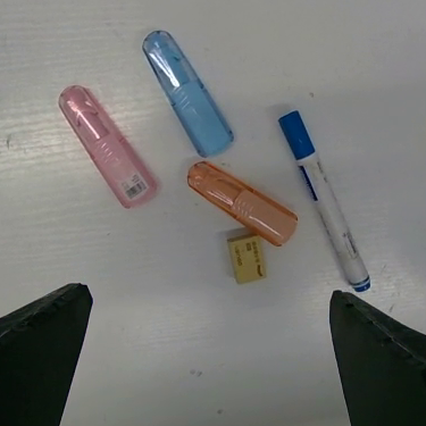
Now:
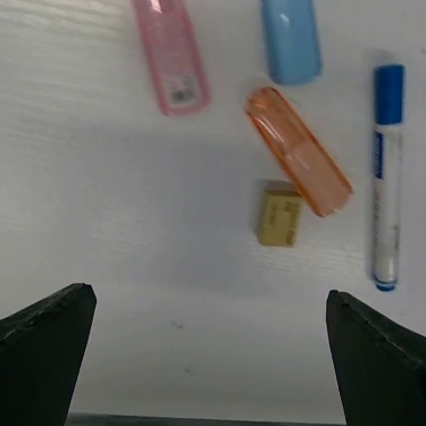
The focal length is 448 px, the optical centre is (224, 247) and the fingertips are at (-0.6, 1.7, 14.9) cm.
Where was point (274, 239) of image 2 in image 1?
[248, 276]
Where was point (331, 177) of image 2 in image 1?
[275, 212]
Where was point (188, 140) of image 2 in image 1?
[152, 221]
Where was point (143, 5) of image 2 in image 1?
[88, 136]
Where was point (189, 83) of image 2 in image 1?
[137, 179]
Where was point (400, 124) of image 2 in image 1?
[314, 153]
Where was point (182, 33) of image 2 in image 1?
[121, 146]
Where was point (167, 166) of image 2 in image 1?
[143, 246]
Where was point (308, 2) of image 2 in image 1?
[205, 93]
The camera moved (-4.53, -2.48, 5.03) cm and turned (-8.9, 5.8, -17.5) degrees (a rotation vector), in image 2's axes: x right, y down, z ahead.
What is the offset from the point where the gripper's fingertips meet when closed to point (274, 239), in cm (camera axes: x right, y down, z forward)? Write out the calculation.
Match in image 1: (248, 276)
Lens distortion: small
With the camera's turn undone = (248, 276) rotated by (8.9, -5.8, 17.5) degrees = (204, 206)
Disparity in x = 204 - 274 = -70 px
Pixels from centre = 204 - 224 = -20 px
Depth = (focal length * move right - pixels from centre * move ahead) / disparity = (448 * (-4.53) - (-20) * 5.03) / (-70) = (-2029.44 - (-100.6)) / (-70) = -1928.84 / (-70) = 27.6 cm
Right of the camera = (x - centre x) * depth / focal length = (274 - 224) * 27.6 / 448 = 3.1 cm
Down from the camera = (y - centre y) * depth / focal length = (239 - 247) * 27.6 / 448 = -0.5 cm
Offset = (right, down, depth) - fingertips = (3.1, -0.5, 27.6) - (-0.6, 1.7, 14.9) = (3.7, -2.2, 12.7) cm
Would the fingertips close on that exact spot? no
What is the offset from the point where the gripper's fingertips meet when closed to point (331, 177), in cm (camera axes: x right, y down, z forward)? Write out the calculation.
Match in image 1: (275, 212)
Lens distortion: small
With the camera's turn undone = (275, 212) rotated by (8.9, -5.8, 17.5) degrees = (250, 153)
Disparity in x = 250 - 331 = -81 px
Pixels from centre = 250 - 224 = 26 px
Depth = (focal length * move right - pixels from centre * move ahead) / disparity = (448 * (-4.53) - 26 * 5.03) / (-81) = (-2029.44 - 130.78) / (-81) = -2160.22 / (-81) = 26.7 cm
Right of the camera = (x - centre x) * depth / focal length = (331 - 224) * 26.7 / 448 = 6.4 cm
Down from the camera = (y - centre y) * depth / focal length = (177 - 247) * 26.7 / 448 = -4.2 cm
Offset = (right, down, depth) - fingertips = (6.4, -4.2, 26.7) - (-0.6, 1.7, 14.9) = (7.0, -5.9, 11.8) cm
Would the fingertips close on that exact spot? no
